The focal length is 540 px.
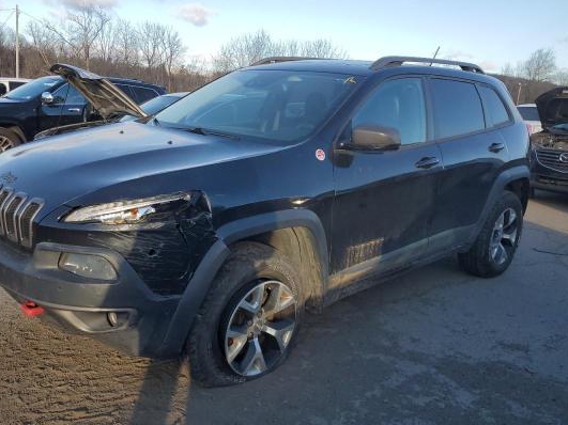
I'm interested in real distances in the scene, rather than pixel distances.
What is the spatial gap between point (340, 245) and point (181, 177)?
123 centimetres

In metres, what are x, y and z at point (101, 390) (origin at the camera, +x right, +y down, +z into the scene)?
(-1.00, 0.98, 2.93)

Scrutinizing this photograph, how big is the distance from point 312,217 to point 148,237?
105cm

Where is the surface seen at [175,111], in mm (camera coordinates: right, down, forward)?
(-842, -787, 4206)

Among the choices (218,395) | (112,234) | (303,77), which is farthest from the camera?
(303,77)

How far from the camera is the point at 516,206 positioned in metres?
5.43

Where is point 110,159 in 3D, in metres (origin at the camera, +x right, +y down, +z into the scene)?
(-0.91, -0.28, 2.83)

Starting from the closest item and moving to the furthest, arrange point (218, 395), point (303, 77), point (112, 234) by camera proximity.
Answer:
point (112, 234), point (218, 395), point (303, 77)

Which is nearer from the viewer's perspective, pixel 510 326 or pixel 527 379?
pixel 527 379

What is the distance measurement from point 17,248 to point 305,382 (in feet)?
5.73

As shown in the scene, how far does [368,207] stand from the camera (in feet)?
11.7

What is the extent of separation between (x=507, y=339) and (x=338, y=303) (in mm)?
1270

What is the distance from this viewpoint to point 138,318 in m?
2.53

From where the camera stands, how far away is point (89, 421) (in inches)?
105

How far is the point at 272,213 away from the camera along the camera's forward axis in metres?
2.96

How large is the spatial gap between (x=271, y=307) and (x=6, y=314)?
195 cm

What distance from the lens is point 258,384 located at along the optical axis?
3106 mm

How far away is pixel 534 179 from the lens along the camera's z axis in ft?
32.8

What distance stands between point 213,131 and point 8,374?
6.27 feet

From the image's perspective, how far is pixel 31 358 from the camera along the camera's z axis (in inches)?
126

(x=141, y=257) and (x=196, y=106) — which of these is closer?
(x=141, y=257)

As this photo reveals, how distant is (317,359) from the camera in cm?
347
